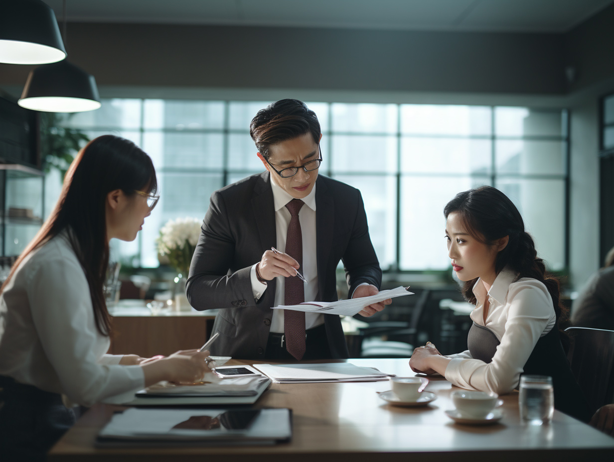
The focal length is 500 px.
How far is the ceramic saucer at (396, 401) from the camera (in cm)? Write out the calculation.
Endpoints: (378, 396), (437, 397)
Actual span ~ 13.7 cm
Span in pixels = sqrt((437 - 378)**2 + (397 - 396)**2) = 59 px
Distance = focal length * actual span / span in pixels = 500 * 13.7 / 59 = 116.1 cm
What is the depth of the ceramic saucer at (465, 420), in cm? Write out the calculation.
Endpoints: (445, 414), (503, 412)
Actual span ~ 11.9 cm
Span in pixels = sqrt((503 - 445)**2 + (414 - 412)**2) = 58 px
Distance = focal length * actual span / span in pixels = 500 * 11.9 / 58 = 102.6 cm
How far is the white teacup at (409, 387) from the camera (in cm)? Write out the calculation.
Endpoints: (390, 381), (428, 381)
Actual span ~ 8.8 cm
Span in pixels = 428 - 390 = 38 px
Distance = focal length * actual span / span in pixels = 500 * 8.8 / 38 = 115.8 cm
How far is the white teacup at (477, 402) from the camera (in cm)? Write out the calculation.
Endpoints: (452, 396), (498, 399)
Actual span ~ 9.6 cm
Span in pixels = sqrt((498 - 452)**2 + (399 - 396)**2) = 46 px
Distance = focal length * actual span / span in pixels = 500 * 9.6 / 46 = 104.3 cm
